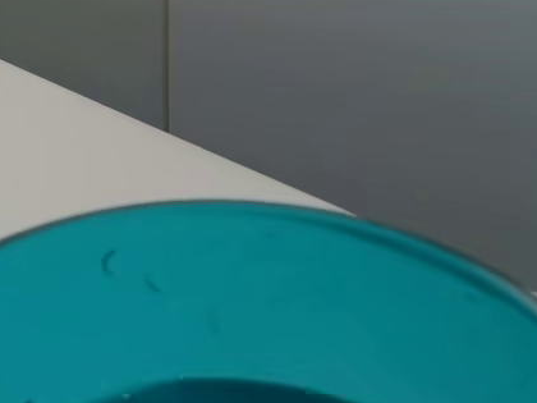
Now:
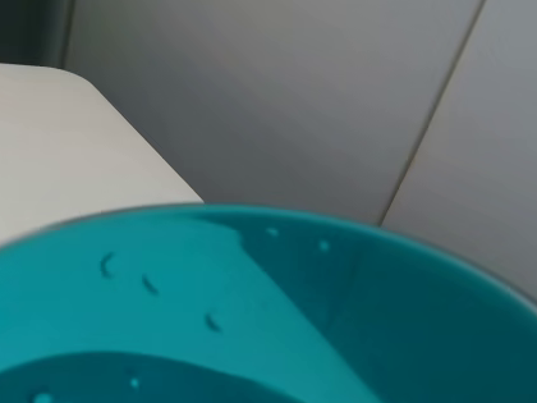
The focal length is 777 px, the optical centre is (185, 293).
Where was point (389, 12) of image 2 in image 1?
out of view
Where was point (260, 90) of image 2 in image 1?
out of view
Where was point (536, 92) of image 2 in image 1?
out of view
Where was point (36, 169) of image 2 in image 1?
out of view
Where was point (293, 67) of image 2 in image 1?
out of view
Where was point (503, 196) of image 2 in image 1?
out of view
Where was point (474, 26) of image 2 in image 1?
out of view
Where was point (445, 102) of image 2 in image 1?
out of view
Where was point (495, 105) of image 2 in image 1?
out of view
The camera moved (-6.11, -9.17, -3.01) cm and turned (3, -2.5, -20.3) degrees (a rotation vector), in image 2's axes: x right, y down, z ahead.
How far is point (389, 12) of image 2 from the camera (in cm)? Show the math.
In image 1: out of view, so can't triangulate
Estimated depth ≈ 44.9 cm
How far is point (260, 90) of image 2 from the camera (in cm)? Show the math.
In image 1: out of view, so can't triangulate
Estimated depth ≈ 53.3 cm
